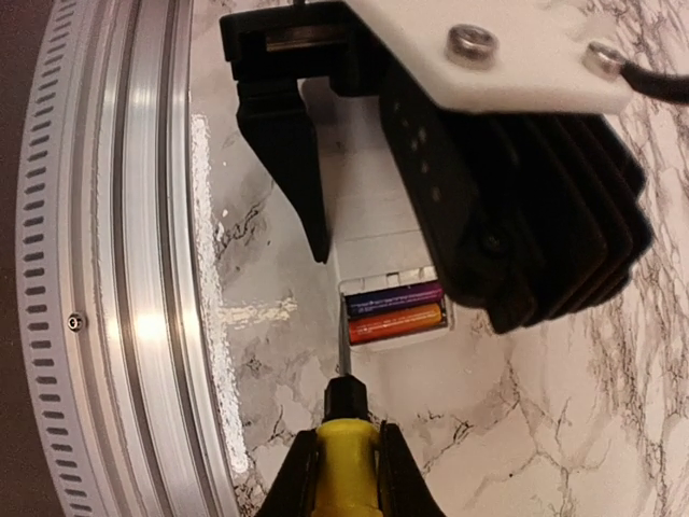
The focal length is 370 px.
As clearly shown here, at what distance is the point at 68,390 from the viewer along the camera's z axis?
6.60 inches

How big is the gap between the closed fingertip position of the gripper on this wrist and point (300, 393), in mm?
89

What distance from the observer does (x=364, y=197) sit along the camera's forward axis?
15.7 centimetres

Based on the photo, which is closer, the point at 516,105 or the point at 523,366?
the point at 516,105

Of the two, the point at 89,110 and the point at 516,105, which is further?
the point at 89,110

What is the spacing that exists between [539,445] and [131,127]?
0.31m

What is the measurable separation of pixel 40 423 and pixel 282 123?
0.751 ft

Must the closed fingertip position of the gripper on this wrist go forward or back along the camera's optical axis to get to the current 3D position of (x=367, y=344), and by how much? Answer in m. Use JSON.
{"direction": "forward", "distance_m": 0.065}

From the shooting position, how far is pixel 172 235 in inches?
7.17

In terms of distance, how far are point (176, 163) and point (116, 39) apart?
0.11 metres

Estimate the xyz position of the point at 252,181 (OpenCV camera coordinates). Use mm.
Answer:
(-44, -39, 187)

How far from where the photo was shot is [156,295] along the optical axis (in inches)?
7.03

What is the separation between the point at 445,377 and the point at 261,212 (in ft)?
0.42

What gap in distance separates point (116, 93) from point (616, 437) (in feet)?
1.32

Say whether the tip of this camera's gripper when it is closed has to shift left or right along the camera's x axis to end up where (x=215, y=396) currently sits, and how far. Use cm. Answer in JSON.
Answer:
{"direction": "left", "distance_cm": 6.4}

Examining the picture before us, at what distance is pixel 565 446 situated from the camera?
0.18 metres

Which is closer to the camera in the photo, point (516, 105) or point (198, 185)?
point (516, 105)

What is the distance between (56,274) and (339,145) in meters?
0.17

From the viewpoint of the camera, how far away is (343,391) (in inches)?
4.08

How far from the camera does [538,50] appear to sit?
0.142 feet

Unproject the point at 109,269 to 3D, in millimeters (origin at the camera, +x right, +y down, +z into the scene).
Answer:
(-124, 8, 178)

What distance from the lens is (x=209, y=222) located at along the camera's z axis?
18.4 cm

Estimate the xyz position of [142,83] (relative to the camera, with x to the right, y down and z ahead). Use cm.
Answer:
(-11.8, -10.5, 19.0)

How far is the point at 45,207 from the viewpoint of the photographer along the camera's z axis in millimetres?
177

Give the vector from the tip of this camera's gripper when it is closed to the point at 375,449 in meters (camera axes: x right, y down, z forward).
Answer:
(0.008, -0.001, -0.007)
